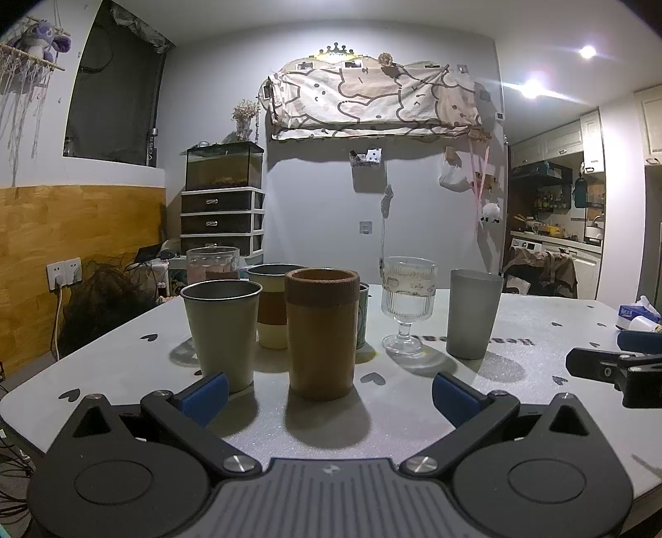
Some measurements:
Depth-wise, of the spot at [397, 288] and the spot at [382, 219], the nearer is the spot at [397, 288].
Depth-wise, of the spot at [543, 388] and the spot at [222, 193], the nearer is the spot at [543, 388].
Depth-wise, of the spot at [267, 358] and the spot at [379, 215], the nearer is the spot at [267, 358].
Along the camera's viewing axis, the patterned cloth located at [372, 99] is 113 centimeters out.
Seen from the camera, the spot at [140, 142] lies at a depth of 117 centimeters.
